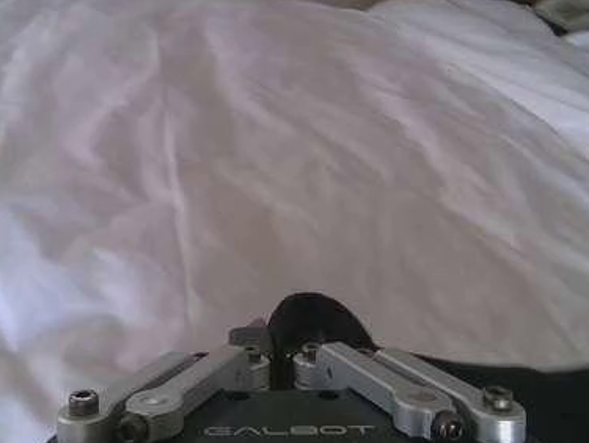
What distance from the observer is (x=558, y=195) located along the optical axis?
893 mm

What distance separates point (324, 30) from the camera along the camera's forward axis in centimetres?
133.4

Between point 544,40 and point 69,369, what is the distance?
1450 mm

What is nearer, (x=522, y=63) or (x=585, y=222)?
(x=585, y=222)

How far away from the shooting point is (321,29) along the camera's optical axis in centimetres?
134.4

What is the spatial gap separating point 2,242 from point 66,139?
8.05 inches

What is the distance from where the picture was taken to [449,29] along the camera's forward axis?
4.885 feet

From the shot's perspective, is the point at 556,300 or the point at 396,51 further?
the point at 396,51

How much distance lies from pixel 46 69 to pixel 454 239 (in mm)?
584

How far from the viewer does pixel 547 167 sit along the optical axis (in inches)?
38.28

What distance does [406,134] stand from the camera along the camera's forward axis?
943mm

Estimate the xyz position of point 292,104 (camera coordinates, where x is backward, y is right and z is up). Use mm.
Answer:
(-930, -4, 177)

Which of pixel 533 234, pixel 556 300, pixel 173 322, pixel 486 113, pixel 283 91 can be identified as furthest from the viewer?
pixel 486 113

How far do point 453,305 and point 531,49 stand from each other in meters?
0.866

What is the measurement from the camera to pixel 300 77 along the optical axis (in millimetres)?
1033

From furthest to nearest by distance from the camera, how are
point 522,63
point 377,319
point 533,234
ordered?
point 522,63 > point 533,234 > point 377,319

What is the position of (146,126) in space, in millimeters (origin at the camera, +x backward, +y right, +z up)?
(-744, -182, 117)

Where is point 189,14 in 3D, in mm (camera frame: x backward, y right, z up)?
(-1180, -206, 404)

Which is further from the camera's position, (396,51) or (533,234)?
(396,51)

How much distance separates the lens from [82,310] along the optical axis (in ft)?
1.553

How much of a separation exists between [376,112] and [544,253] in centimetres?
35.4

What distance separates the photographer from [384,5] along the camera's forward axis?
5.805 feet

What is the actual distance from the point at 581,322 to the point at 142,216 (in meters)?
0.463
